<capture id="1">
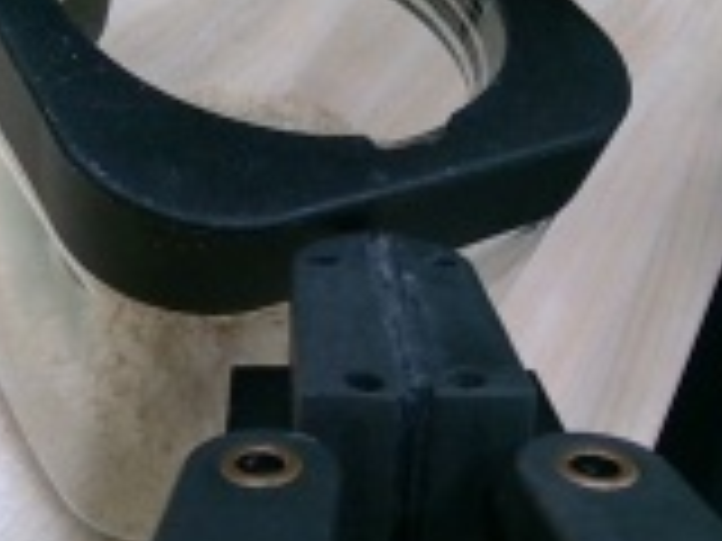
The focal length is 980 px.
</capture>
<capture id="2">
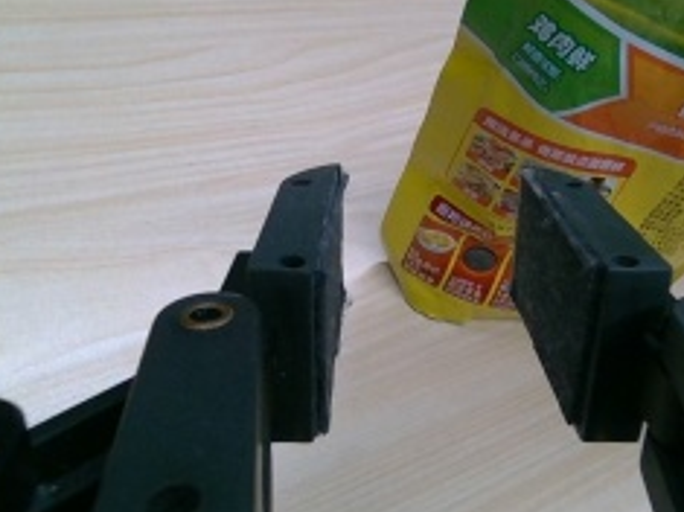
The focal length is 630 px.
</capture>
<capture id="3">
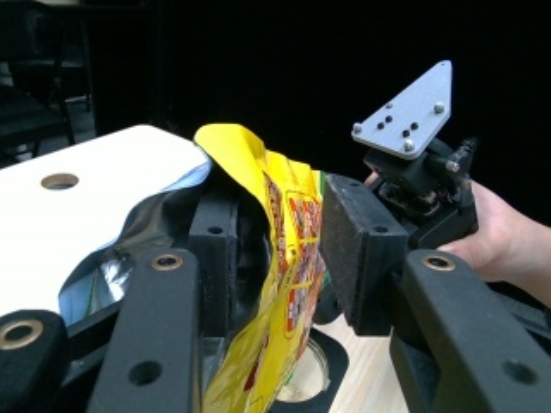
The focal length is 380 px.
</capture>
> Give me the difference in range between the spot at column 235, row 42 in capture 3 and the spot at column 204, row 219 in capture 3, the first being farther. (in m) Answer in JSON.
{"result_m": 1.052}
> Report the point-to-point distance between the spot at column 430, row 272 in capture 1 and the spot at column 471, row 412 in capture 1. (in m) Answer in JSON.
{"result_m": 0.017}
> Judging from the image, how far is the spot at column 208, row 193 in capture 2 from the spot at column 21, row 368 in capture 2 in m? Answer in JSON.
{"result_m": 0.093}
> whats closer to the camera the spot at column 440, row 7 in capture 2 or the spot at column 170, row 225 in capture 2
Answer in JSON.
{"result": "spot at column 170, row 225 in capture 2"}
